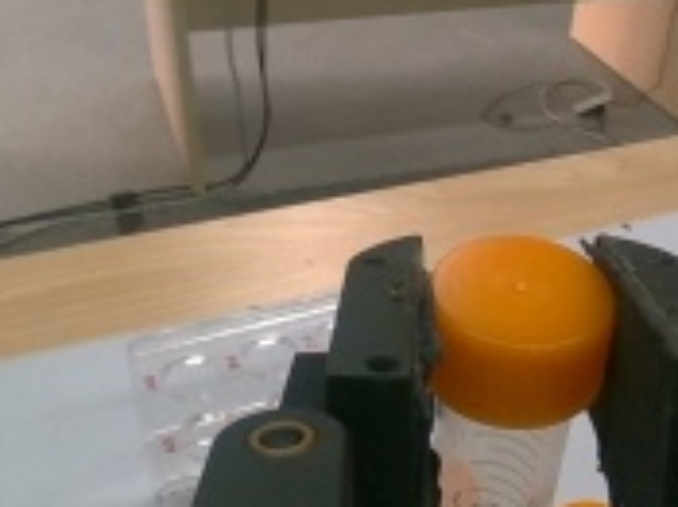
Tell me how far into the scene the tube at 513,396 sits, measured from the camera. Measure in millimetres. The camera is 93 mm from the tube at 513,396.
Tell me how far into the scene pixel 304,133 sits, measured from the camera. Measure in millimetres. The camera is 1874 mm from pixel 304,133.
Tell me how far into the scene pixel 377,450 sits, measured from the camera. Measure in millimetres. The camera is 77 mm from pixel 377,450.
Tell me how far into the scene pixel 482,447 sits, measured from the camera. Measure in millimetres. The camera is 98 mm from pixel 482,447.
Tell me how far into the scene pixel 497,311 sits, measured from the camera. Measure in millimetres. The camera is 95 mm from pixel 497,311.
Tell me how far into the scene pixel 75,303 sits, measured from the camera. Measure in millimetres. The camera is 417 mm from pixel 75,303.
